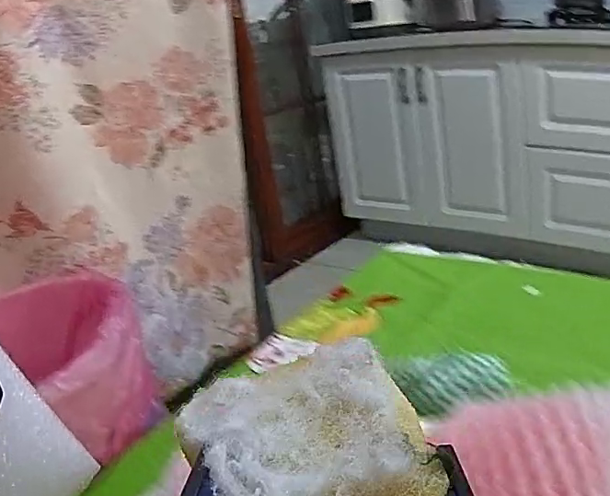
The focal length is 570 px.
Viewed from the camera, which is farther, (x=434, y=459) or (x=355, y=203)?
(x=355, y=203)

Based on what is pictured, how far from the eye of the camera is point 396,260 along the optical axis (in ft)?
1.904

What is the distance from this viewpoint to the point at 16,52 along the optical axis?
523 millimetres

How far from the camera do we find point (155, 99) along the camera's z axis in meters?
0.704

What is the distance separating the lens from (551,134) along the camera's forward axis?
5.265ft

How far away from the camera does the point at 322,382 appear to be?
0.410 feet

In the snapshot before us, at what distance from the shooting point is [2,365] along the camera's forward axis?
13.9 centimetres

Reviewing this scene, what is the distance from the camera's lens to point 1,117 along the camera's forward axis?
1.739 feet

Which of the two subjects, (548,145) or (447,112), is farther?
(447,112)

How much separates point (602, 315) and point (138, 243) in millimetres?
539

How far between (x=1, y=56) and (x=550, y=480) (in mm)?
599

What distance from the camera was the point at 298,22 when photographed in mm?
2254

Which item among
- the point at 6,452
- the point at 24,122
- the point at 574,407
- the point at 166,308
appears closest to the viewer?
the point at 6,452

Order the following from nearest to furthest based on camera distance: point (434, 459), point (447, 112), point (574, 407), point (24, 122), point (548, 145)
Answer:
1. point (434, 459)
2. point (574, 407)
3. point (24, 122)
4. point (548, 145)
5. point (447, 112)

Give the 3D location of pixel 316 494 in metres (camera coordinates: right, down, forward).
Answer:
(0.002, 0.044, 0.095)

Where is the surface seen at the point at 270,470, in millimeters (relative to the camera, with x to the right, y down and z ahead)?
(-7, 42, 103)

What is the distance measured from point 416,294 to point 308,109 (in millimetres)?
1952

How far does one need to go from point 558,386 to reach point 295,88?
2097mm

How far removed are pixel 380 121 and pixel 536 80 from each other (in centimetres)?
60.3

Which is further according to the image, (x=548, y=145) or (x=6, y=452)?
(x=548, y=145)

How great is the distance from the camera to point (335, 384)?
12.4 centimetres

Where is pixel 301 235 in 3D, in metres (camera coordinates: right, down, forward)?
(-0.015, -0.052, 2.289)

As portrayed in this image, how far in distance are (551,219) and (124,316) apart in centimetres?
161.2
